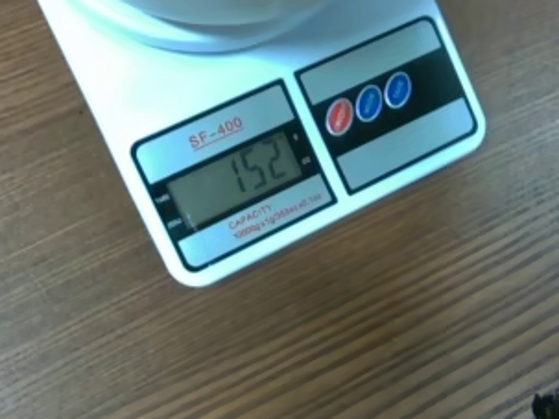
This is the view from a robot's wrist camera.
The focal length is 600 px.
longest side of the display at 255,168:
5.2 cm
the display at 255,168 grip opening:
2.1 cm
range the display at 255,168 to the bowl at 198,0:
8.2 cm
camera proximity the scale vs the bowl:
the bowl
